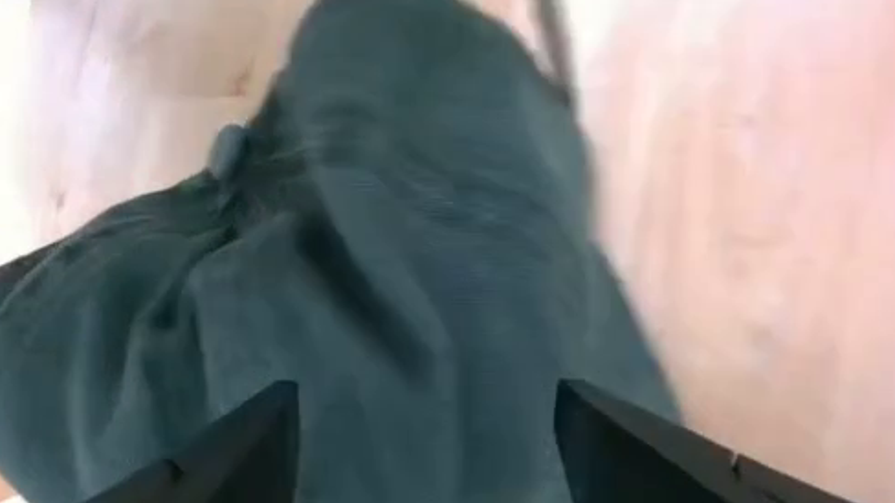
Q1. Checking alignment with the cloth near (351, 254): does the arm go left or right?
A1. Left

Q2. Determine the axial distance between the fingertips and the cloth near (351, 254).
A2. About 5.4 centimeters

